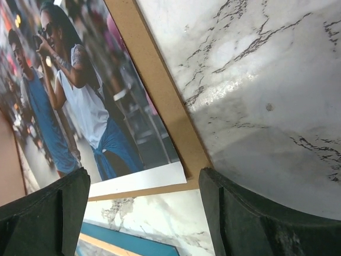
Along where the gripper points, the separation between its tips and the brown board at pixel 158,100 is 1.7 inches.
